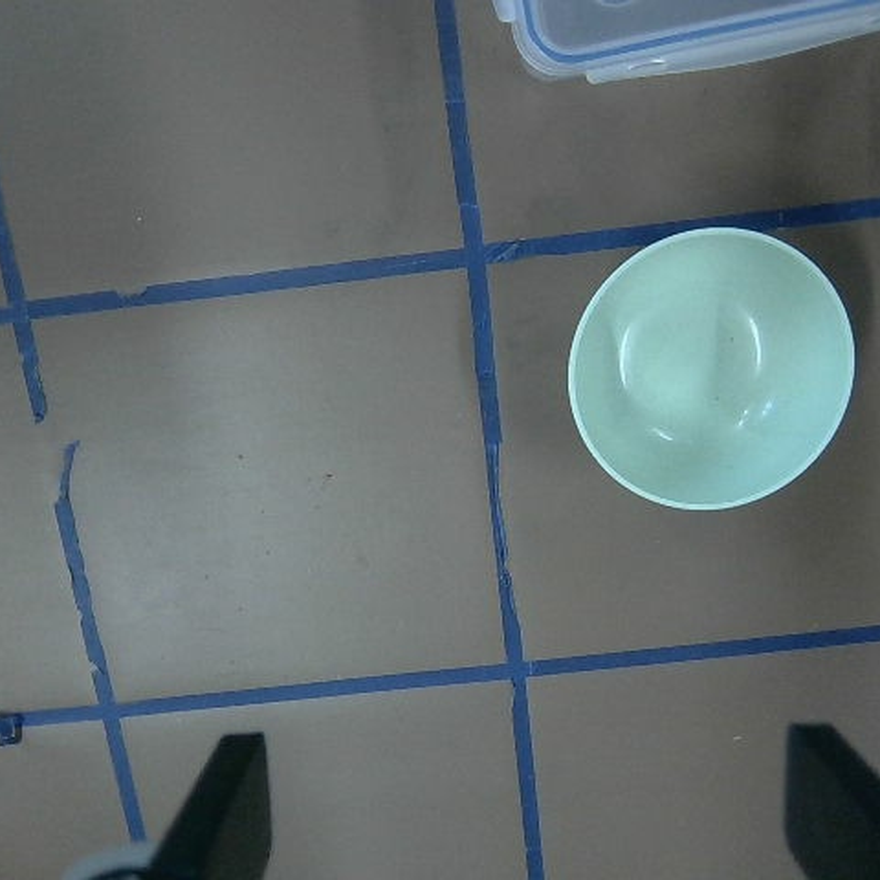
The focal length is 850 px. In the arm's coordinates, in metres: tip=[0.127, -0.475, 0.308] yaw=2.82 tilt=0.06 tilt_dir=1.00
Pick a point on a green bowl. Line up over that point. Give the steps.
Green bowl: pixel (714, 347)
Going straight down, the gripper lands at: (489, 449)
Offset right in the image ≈ 0.120 m
Offset up in the image ≈ 0.054 m
Image right, in the arm's axes = (cos(yaw), sin(yaw)) = (cos(2.82), sin(2.82)) = (-0.949, 0.316)
Image up, in the arm's axes = (-sin(yaw), cos(yaw)) = (-0.316, -0.949)
Move = offset right · image right + offset up · image up = 0.120 · (-0.949, 0.316) + 0.054 · (-0.316, -0.949) = (-0.131, -0.013) m
Target = tip + move = (0.127, -0.475) + (-0.131, -0.013) = (-0.004, -0.488) m
Distance to move = √((-0.131)² + (-0.013)²) = 0.132 m
Lined up to begin with (within 0.02 m)? 0.132 ≥ 0.02, so no
